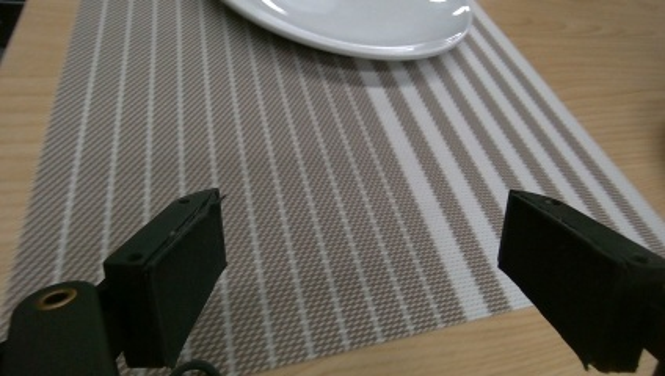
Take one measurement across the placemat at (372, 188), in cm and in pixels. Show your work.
True size: about 30.1 cm
Opposite edges: (35, 184), (635, 192)
Apparent size = sqrt((635 - 35)^2 + (192 - 184)^2) = 600 px
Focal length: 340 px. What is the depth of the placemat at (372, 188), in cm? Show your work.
Distance from the camera = focal length * true size / apparent size = 340 * 30.1 / 600 = 17.1 cm
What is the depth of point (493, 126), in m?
0.208
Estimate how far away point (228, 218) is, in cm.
13.4
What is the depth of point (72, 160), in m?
0.133
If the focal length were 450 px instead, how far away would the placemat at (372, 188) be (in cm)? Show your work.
Distance from the camera = focal length * true size / apparent size = 450 * 30.1 / 600 = 22.6 cm
